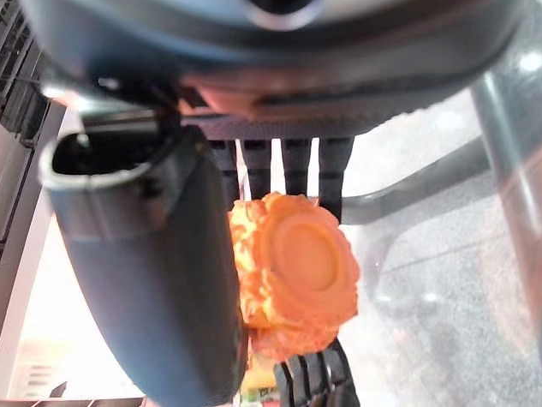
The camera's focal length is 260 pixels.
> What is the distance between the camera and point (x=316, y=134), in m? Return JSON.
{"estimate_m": 0.084}
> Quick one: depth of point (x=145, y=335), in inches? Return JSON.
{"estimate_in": 2.2}
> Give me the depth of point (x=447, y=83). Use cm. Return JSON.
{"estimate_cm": 5.2}
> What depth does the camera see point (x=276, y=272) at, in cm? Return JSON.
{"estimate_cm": 11.7}
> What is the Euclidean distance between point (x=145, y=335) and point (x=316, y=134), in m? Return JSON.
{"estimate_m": 0.072}
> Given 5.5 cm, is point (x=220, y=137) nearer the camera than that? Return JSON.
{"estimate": false}
